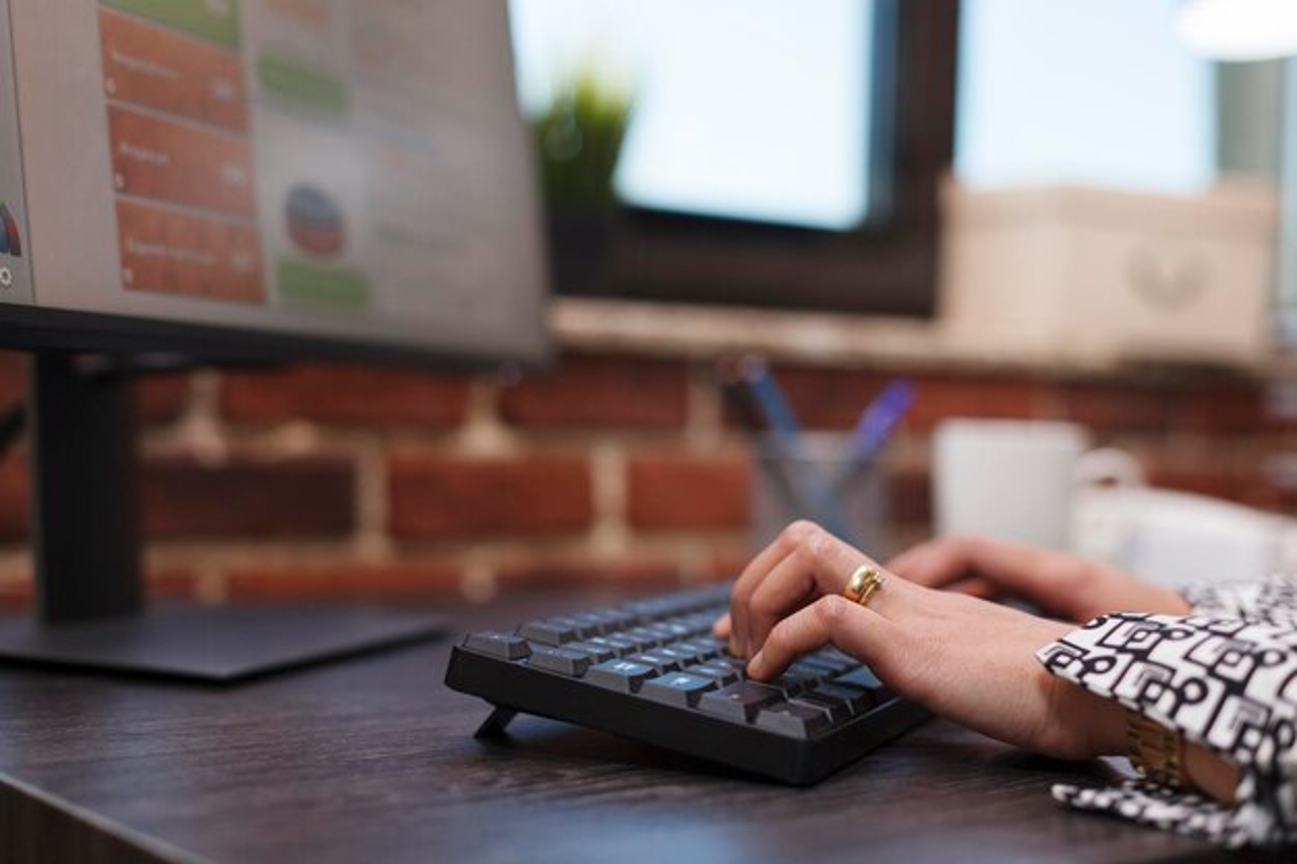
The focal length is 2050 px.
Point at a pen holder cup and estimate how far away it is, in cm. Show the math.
Pixel: (819, 490)
Edge pixels: (755, 471), (887, 510)
Span in pixels = √((887 - 755)² + (510 - 471)²) = 138 px
Actual span ≈ 8.7 cm
Distance = focal length × actual span / span in pixels = 2050 × 8.7 / 138 = 129.2 cm
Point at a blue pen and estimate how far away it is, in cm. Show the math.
Pixel: (792, 446)
Edge pixels: (746, 357), (844, 539)
Span in pixels = √((844 - 746)² + (539 - 357)²) = 207 px
Actual span ≈ 13.3 cm
Distance = focal length × actual span / span in pixels = 2050 × 13.3 / 207 = 131.7 cm
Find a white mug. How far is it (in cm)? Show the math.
Pixel: (1005, 479)
Edge pixels: (933, 475), (1074, 481)
Span in pixels = √((1074 - 933)² + (481 - 475)²) = 141 px
Actual span ≈ 8.9 cm
Distance = focal length × actual span / span in pixels = 2050 × 8.9 / 141 = 129.4 cm
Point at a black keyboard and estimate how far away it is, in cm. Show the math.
Pixel: (682, 686)
Edge pixels: (454, 649), (927, 715)
Span in pixels = √((927 - 454)² + (715 - 649)²) = 478 px
Actual span ≈ 19.4 cm
Distance = focal length × actual span / span in pixels = 2050 × 19.4 / 478 = 83.2 cm
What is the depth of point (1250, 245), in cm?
168.5
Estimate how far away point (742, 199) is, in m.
1.583
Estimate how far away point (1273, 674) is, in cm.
78.1
